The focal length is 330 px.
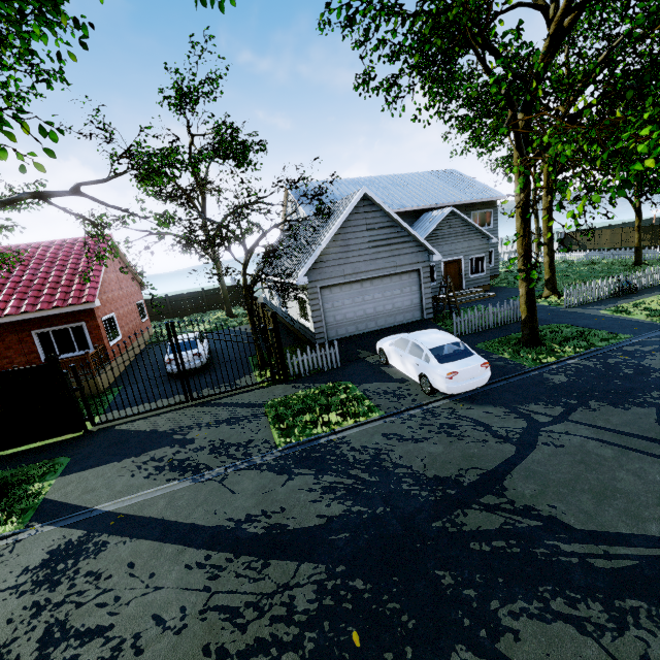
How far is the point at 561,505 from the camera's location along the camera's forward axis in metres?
5.46

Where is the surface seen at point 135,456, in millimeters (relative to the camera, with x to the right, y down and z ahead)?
(-5182, 3368, 8797)

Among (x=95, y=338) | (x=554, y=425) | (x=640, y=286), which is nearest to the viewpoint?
(x=554, y=425)

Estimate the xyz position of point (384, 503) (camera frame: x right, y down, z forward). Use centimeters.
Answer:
(99, 319, 606)

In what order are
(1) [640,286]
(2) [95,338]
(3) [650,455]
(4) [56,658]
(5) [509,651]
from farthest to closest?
(1) [640,286] > (2) [95,338] > (3) [650,455] > (4) [56,658] > (5) [509,651]

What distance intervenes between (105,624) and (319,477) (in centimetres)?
390

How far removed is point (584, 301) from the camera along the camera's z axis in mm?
16672

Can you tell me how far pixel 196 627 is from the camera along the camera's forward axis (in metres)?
4.45

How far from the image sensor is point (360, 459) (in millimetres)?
7426

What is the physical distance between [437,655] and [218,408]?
869 cm

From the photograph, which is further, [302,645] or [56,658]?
[56,658]

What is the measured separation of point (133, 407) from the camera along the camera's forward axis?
38.9 feet

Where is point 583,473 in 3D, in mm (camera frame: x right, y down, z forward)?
(4648, 2641, 6059)

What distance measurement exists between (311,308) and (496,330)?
323 inches

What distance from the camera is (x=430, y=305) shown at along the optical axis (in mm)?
15977

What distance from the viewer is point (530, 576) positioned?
445cm

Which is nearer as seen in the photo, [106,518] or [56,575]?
[56,575]

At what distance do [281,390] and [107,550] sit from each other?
20.9 ft

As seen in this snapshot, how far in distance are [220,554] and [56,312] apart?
1351cm

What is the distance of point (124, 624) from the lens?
462 centimetres

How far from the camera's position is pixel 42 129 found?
3811 mm

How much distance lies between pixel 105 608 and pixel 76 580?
103cm
